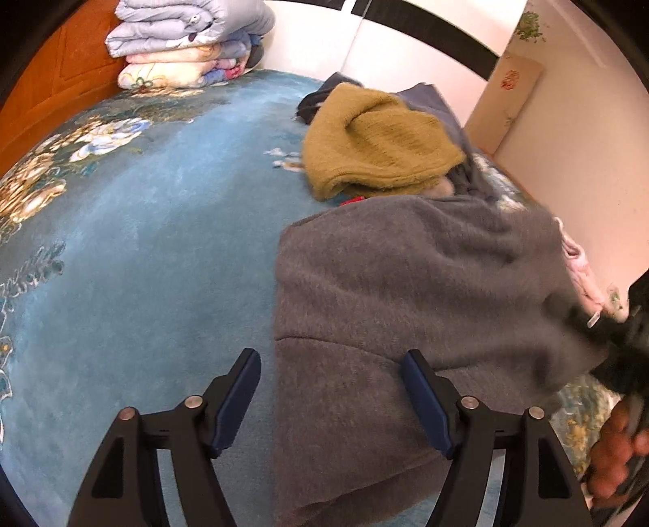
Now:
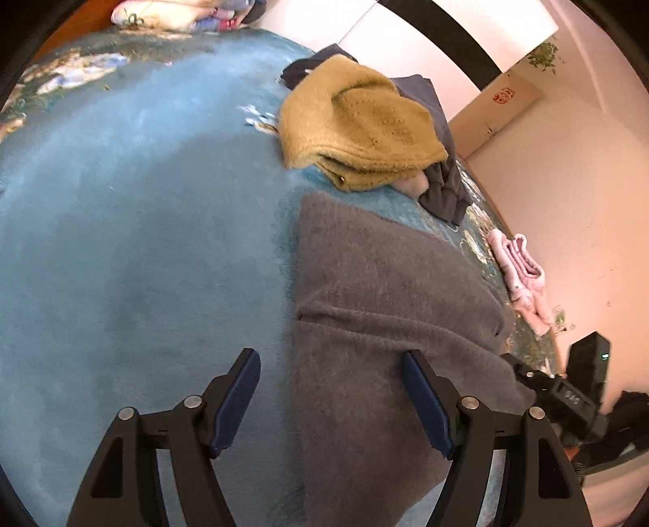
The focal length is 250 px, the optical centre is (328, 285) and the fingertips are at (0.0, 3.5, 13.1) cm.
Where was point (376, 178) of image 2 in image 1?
[401, 193]
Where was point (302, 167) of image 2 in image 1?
[332, 197]
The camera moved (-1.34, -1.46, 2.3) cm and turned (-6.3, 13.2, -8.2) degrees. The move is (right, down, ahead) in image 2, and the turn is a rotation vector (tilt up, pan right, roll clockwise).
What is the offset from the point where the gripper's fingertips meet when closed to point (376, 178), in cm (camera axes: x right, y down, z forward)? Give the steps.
Match in image 1: (401, 193)
Lens distortion: too large to triangulate
Estimated depth ~ 27.7 cm
Right of the camera ~ 5.8 cm
Down from the camera ~ -12.8 cm
From the fingertips = (right, down, depth) - fingertips = (5.8, -12.8, 27.7) - (0.0, 3.5, 13.1) = (5.8, -16.3, 14.6) cm
Is that point where the fingertips would close? no
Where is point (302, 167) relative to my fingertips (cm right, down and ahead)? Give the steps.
Match in image 1: (332, 197)
Lens distortion: too large to triangulate
Estimated depth ~ 24.5 cm
Right of the camera ~ -2.8 cm
Down from the camera ~ -12.5 cm
From the fingertips = (right, down, depth) - fingertips = (-2.8, -12.5, 24.5) - (0.0, 3.5, 13.1) = (-2.8, -16.0, 11.4) cm
Is that point where the fingertips would close? no
